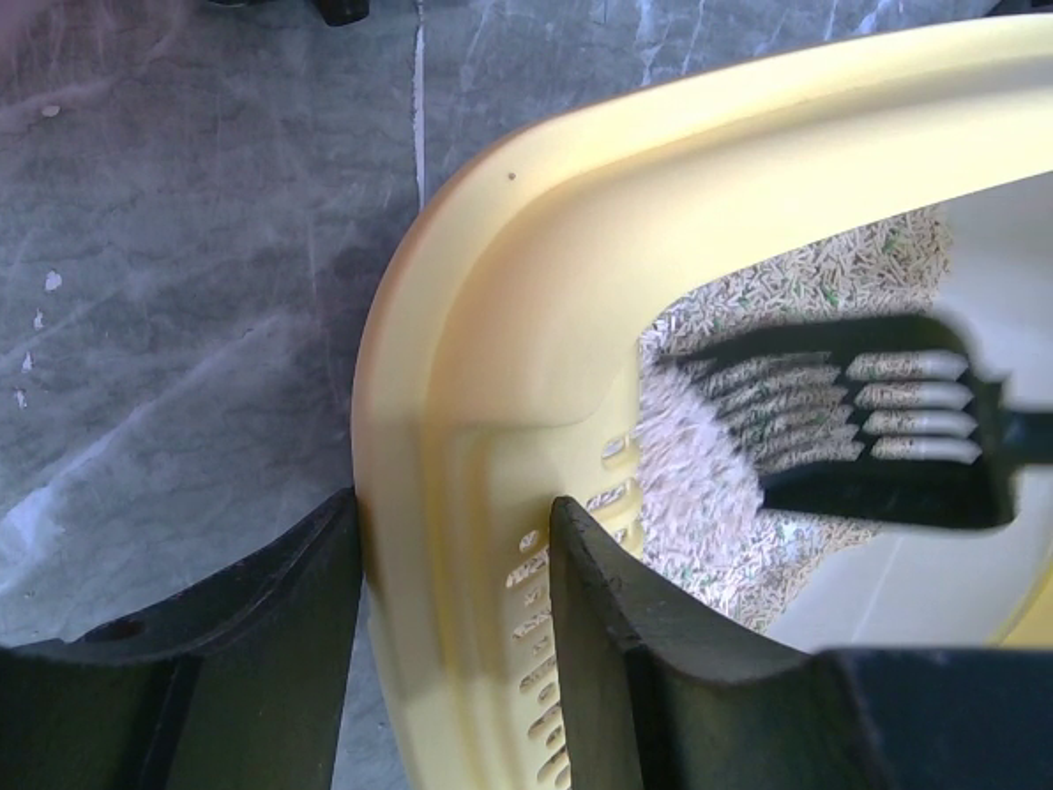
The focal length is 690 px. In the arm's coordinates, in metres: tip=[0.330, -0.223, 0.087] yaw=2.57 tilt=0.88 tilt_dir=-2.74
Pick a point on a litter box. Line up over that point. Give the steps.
Litter box: pixel (520, 292)
Where the gripper would land: (457, 510)
Gap right in the image ≈ 0.004 m
Gap up in the image ≈ 0.046 m
Image right, in the arm's axes = (cos(yaw), sin(yaw)) = (cos(2.57), sin(2.57)) = (-0.841, 0.541)
Image up, in the arm's axes = (-sin(yaw), cos(yaw)) = (-0.541, -0.841)
Move = gap right × image right + gap up × image up = 0.004 × (-0.841, 0.541) + 0.046 × (-0.541, -0.841) = (-0.028, -0.037) m
Goal = tip + move = (0.330, -0.223) + (-0.028, -0.037) = (0.302, -0.260) m
Distance to move = √((-0.028)² + (-0.037)²) = 0.046 m
Lined up before the move (within 0.02 m)? 0.046 ≥ 0.02, so no
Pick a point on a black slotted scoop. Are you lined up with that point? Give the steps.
Black slotted scoop: pixel (863, 416)
Where the gripper would land: (457, 510)
Gap right in the image ≈ 0.175 m
Gap up in the image ≈ 0.004 m
Image right, in the arm's axes = (cos(yaw), sin(yaw)) = (cos(2.57), sin(2.57)) = (-0.841, 0.541)
Image up, in the arm's axes = (-sin(yaw), cos(yaw)) = (-0.541, -0.841)
Move = gap right × image right + gap up × image up = 0.175 × (-0.841, 0.541) + 0.004 × (-0.541, -0.841) = (-0.149, 0.091) m
Goal = tip + move = (0.330, -0.223) + (-0.149, 0.091) = (0.181, -0.132) m
Distance to move = √((-0.149)² + 0.091²) = 0.175 m
Lined up (within 0.02 m)? 0.175 ≥ 0.02, so no
